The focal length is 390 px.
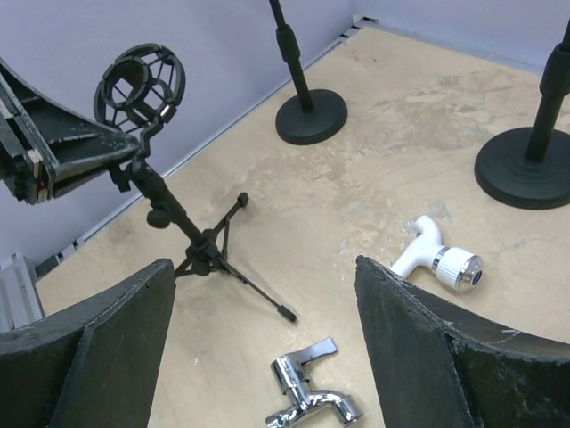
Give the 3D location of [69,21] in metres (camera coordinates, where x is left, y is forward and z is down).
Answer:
(0.277, 0.483, -0.247)

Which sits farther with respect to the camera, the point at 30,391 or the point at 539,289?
the point at 539,289

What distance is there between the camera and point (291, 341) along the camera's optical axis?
40.1cm

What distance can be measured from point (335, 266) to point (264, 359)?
127 mm

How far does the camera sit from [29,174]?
0.26 metres

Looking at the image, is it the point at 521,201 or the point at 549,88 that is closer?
the point at 549,88

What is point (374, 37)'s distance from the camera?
0.68m

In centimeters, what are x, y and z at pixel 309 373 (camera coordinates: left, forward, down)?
(-2.3, 37.7, 15.6)

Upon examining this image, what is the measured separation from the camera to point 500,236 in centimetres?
40.6

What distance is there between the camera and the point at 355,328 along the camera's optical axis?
0.39 meters

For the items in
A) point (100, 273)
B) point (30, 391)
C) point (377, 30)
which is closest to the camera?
point (30, 391)

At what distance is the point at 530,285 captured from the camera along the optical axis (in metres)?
0.37

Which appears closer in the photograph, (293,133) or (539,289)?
(539,289)

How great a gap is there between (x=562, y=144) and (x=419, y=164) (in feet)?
0.48

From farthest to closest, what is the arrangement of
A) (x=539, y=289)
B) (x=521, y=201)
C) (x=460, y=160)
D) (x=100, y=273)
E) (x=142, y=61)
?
(x=100, y=273) → (x=460, y=160) → (x=521, y=201) → (x=539, y=289) → (x=142, y=61)

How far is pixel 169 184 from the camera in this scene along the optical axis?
0.60m

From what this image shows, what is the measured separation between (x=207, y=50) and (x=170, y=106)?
32.2cm

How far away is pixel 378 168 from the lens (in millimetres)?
504

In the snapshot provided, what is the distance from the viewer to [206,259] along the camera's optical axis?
1.405 feet

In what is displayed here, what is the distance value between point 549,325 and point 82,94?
0.61m

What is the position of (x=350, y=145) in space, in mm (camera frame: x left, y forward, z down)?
(-89, 540, -94)

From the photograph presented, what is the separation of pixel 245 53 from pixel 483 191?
17.29 inches

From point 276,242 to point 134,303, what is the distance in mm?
378
